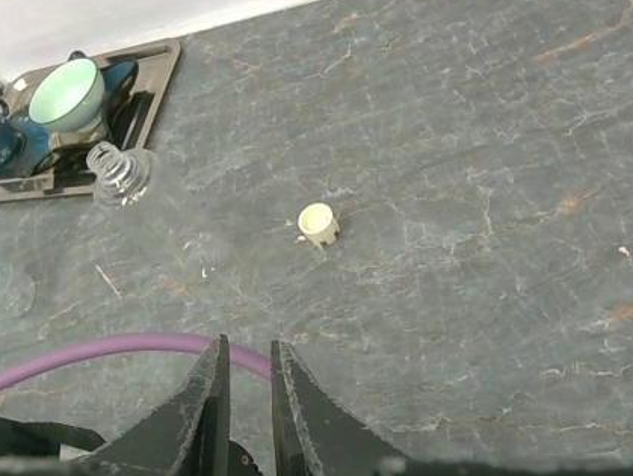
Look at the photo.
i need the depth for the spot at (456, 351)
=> The spot at (456, 351) sits about 46.4 centimetres away.
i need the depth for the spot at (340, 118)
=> The spot at (340, 118) sits about 64.0 centimetres away.
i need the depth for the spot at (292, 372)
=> The spot at (292, 372) sits about 11.8 centimetres away.
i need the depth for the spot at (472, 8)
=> The spot at (472, 8) sits about 65.6 centimetres away.
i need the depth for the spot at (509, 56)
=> The spot at (509, 56) sits about 60.2 centimetres away.
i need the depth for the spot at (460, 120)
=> The spot at (460, 120) sits about 58.2 centimetres away.
